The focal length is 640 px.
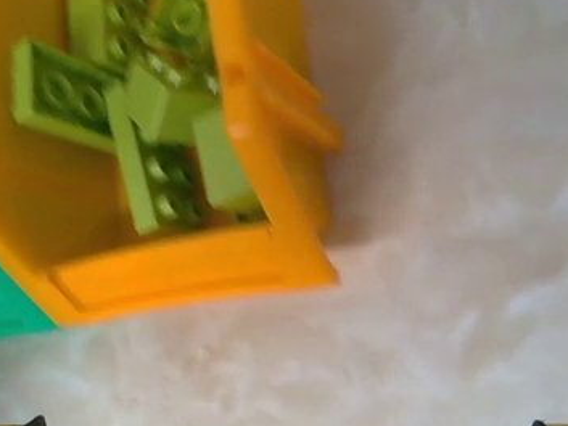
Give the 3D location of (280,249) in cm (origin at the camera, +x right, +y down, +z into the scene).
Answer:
(-0.1, 1.2, 19.9)

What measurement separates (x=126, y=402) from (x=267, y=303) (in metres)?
0.082

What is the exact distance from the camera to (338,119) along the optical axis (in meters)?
0.244

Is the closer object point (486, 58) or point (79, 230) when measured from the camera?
point (486, 58)

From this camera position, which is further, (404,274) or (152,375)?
(152,375)

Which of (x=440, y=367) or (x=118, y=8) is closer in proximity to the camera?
(x=440, y=367)

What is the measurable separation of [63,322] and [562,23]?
8.34 inches

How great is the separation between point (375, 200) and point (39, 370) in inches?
7.24

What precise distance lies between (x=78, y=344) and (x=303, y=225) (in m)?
0.153

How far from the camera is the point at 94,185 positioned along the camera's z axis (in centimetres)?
27.1

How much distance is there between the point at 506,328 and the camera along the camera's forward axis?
20.4 centimetres

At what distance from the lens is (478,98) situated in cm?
22.0

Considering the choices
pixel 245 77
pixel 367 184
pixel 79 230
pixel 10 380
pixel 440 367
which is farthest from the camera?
pixel 10 380

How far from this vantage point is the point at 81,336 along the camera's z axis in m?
0.291

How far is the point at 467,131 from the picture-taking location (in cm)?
22.0

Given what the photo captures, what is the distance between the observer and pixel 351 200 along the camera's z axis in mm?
237

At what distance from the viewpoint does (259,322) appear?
248mm

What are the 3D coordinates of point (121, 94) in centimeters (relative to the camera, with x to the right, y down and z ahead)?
(-6.5, -4.7, 25.2)

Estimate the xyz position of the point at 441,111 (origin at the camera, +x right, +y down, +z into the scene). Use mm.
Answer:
(56, -36, 225)

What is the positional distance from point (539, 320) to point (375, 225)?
0.064 m

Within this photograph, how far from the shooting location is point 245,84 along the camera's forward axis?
17.2cm

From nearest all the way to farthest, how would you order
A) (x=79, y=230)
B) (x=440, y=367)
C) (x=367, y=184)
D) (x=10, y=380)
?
(x=440, y=367) < (x=367, y=184) < (x=79, y=230) < (x=10, y=380)

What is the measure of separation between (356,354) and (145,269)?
81 mm
